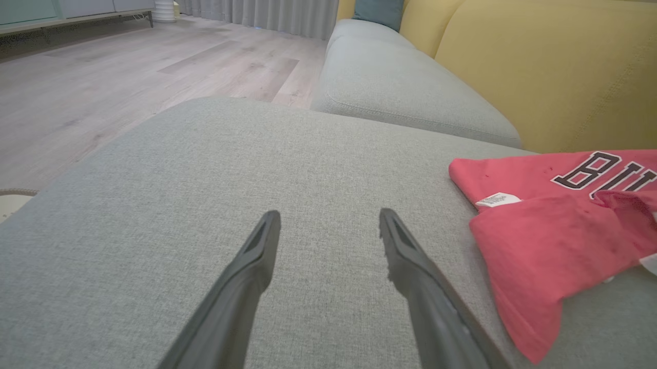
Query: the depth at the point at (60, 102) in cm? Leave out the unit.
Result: 101.8
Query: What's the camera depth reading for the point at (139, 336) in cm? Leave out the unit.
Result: 14.3
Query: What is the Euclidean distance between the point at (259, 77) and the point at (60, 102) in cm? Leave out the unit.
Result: 102.3
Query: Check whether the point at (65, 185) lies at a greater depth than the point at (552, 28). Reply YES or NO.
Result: NO
